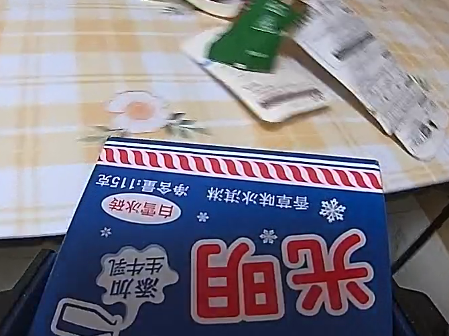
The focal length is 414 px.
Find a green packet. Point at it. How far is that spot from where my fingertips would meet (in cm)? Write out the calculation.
Where the fingertips would meet: pixel (202, 246), depth ~ 13.1 cm
Green packet: pixel (257, 25), depth ~ 27.9 cm
Forward = object depth - fingertip depth = 27.9 - 13.1 = 14.8 cm
Right of the fingertips ~ 3.8 cm
Down from the fingertips ~ -11.4 cm
Distance = sqrt(forward**2 + right**2 + down**2) = sqrt(14.8**2 + 3.8**2 + (-11.4)**2) = 19.1 cm
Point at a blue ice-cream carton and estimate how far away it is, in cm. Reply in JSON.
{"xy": [216, 296], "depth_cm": 7.9}
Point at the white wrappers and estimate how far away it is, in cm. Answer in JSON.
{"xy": [374, 69], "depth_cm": 33.3}
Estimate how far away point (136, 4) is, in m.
0.354
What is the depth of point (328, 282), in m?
0.079
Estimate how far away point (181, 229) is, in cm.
9.0
